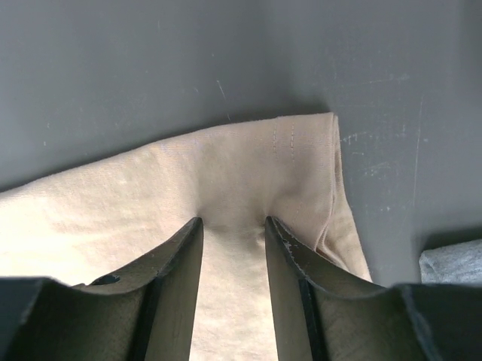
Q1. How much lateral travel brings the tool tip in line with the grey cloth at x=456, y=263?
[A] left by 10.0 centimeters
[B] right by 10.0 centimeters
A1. [B]

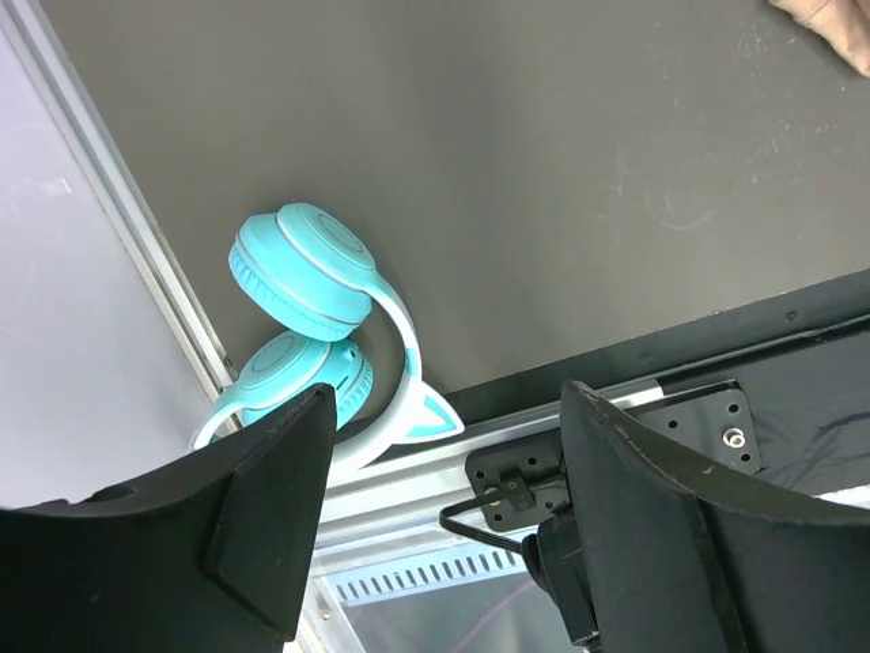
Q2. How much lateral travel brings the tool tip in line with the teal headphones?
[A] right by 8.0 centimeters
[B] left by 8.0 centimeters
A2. [B]

